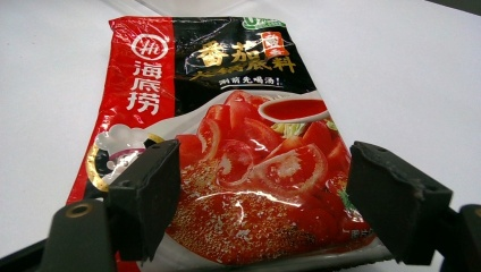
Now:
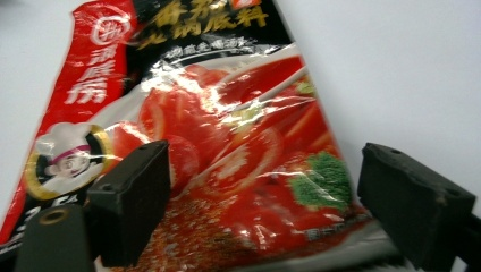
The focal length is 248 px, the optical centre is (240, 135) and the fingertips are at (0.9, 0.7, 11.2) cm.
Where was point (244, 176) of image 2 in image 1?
[303, 180]
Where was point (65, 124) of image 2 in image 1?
[123, 126]
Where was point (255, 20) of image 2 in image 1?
[287, 67]
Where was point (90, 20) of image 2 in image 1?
[130, 34]
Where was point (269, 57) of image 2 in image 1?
[300, 95]
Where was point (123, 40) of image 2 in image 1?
[165, 60]
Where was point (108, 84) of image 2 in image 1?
[159, 97]
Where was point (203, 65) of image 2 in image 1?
[248, 91]
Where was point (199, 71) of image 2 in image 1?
[244, 95]
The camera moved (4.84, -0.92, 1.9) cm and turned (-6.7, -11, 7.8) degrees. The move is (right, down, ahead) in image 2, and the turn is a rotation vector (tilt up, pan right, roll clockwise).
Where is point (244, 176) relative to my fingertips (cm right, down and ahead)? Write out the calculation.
Same point in image 1: (303, 180)
Lens distortion: small
With the camera's turn undone = (303, 180) rotated by (6.7, 11, -7.8) degrees = (360, 140)
Parallax in x = 360 - 244 = 116 px
Pixels from centre = 360 - 240 = 120 px
Depth = (focal length × move right - pixels from centre × move ahead) / parallax = (248 × 4.84 - 120 × 1.9) / 116 = (1200.32 - 228) / 116 = 972.32 / 116 = 8.4 cm
Right of the camera = (x - centre x) × depth / focal length = (244 - 240) × 8.4 / 248 = 0.1 cm
Down from the camera = (y - centre y) × depth / focal length = (176 - 135) × 8.4 / 248 = 1.4 cm
Offset = (right, down, depth) - fingertips = (0.1, 1.4, 8.4) - (0.9, 0.7, 11.2) = (-0.8, 0.7, -2.8) cm
Between the fingers? maybe
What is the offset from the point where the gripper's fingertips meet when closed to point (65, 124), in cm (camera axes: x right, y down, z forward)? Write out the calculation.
Same point in image 1: (123, 126)
Lens distortion: small
With the camera's turn undone = (123, 126) rotated by (6.7, 11, -7.8) degrees = (174, 110)
Parallax in x = 174 - 65 = 109 px
Pixels from centre = 174 - 240 = -66 px
Depth = (focal length × move right - pixels from centre × move ahead) / parallax = (248 × 4.84 - (-66) × 1.9) / 109 = (1200.32 - (-125.4)) / 109 = 1325.72 / 109 = 12.2 cm
Right of the camera = (x - centre x) × depth / focal length = (65 - 240) × 12.2 / 248 = -8.6 cm
Down from the camera = (y - centre y) × depth / focal length = (124 - 135) × 12.2 / 248 = -0.5 cm
Offset = (right, down, depth) - fingertips = (-8.6, -0.5, 12.2) - (0.9, 0.7, 11.2) = (-9.5, -1.2, 1.0) cm
Between the fingers? no
